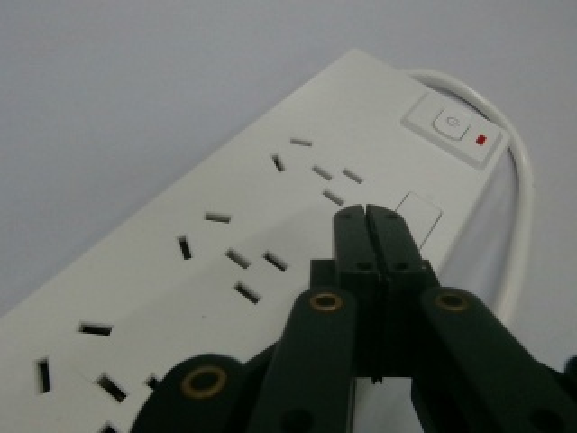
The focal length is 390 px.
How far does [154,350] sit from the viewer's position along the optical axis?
100 mm

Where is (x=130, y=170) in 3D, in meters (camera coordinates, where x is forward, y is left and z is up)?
(0.160, 0.062, 0.018)

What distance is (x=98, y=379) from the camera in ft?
0.314

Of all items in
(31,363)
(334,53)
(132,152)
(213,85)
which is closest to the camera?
(31,363)

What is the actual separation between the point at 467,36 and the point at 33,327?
0.276 m

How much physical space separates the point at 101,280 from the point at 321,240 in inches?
2.44

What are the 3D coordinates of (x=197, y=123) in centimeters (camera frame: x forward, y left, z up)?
(17.8, 4.0, 4.2)

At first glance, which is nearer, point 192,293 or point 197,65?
point 192,293

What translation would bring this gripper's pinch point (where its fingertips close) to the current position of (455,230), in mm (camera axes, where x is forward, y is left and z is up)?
(18, -37, 2)

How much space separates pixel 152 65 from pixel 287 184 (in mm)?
112

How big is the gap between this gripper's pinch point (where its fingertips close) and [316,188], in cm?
2.9

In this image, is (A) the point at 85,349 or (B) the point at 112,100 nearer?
(A) the point at 85,349

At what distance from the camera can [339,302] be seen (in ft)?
0.238

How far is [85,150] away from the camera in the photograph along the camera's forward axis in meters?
0.164

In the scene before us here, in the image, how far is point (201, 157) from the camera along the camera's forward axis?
168 mm

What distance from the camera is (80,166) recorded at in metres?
0.159

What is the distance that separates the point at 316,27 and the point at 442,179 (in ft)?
0.461

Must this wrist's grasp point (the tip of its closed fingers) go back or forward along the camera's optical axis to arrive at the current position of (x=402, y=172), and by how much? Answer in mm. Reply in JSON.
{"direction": "forward", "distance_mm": 31}

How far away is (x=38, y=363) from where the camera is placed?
0.318 ft

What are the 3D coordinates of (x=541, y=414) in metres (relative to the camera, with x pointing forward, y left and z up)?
(0.047, -0.032, -0.025)

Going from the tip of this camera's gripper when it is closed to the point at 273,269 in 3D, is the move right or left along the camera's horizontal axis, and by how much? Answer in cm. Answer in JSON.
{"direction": "left", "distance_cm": 2.5}

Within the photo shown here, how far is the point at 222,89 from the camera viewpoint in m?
0.193

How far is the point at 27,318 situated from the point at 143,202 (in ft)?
0.195

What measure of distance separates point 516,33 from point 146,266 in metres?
0.286

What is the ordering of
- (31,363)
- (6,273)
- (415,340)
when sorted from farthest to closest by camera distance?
(6,273) → (31,363) → (415,340)

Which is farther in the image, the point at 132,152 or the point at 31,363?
the point at 132,152

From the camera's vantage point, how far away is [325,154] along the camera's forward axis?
5.61 inches
